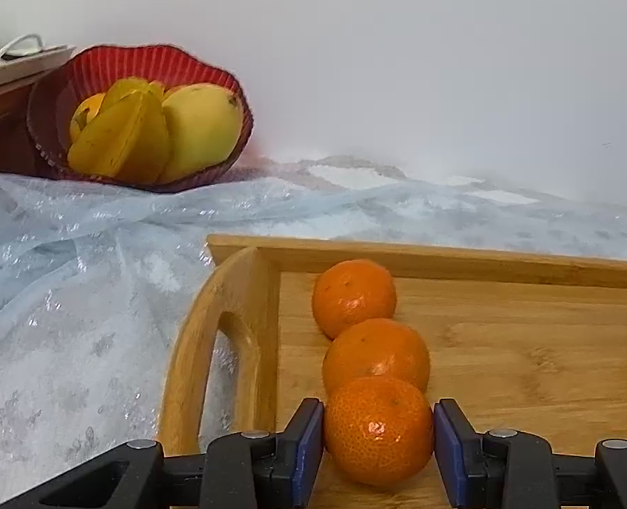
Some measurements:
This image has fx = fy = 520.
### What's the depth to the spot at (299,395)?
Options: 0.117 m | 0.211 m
0.211 m

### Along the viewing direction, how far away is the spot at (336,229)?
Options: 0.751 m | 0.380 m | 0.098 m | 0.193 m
0.380 m

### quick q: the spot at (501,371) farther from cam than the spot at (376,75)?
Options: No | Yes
No

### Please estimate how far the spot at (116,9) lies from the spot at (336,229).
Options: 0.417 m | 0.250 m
0.417 m

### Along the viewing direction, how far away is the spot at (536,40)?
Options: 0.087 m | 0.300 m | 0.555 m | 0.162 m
0.555 m

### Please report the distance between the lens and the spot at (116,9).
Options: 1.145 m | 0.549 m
0.549 m

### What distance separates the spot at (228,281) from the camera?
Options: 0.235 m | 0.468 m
0.235 m

